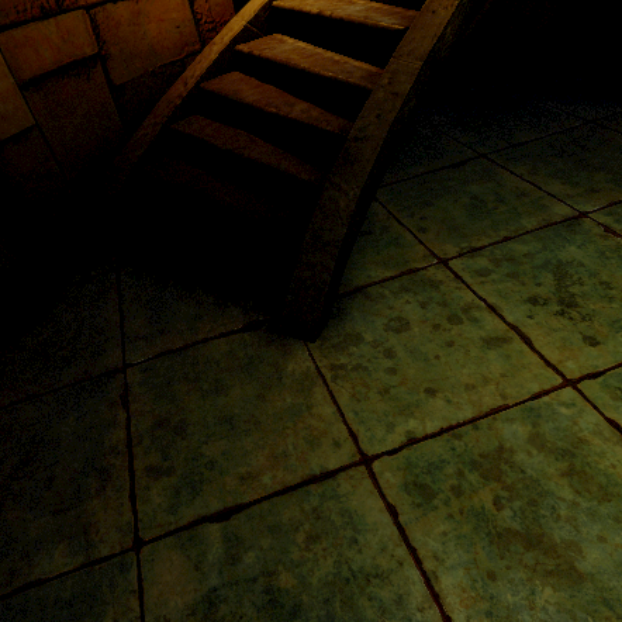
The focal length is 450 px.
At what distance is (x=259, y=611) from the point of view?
1.82 metres

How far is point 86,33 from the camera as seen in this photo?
3.40 metres

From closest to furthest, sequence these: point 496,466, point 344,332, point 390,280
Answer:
1. point 496,466
2. point 344,332
3. point 390,280

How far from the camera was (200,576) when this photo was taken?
1.92 metres

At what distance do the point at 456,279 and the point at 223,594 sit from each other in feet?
7.39

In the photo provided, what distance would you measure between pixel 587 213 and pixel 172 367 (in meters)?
3.10

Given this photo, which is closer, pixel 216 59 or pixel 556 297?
pixel 556 297

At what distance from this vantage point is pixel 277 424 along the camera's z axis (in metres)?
2.41

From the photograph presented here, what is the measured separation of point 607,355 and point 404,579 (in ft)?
5.21

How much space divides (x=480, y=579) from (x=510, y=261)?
1997 mm

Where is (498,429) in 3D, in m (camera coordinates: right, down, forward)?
(0.88, 0.56, 2.30)

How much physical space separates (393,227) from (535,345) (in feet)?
4.53

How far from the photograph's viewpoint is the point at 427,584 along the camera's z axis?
186cm

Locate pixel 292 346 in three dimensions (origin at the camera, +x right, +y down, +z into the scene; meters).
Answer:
(-0.13, 0.22, 2.78)

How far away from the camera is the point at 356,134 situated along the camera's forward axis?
266 cm

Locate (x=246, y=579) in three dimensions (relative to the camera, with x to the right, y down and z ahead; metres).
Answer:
(-0.28, 1.11, 1.90)

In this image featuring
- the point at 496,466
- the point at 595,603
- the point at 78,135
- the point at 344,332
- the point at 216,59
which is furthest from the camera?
the point at 216,59

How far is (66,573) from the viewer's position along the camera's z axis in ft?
6.39

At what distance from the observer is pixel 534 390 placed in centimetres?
244

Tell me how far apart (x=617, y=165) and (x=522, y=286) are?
1.74 meters

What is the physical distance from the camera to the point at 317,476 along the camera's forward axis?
7.20ft

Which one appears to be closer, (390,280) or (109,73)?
(390,280)

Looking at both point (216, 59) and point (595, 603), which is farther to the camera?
point (216, 59)
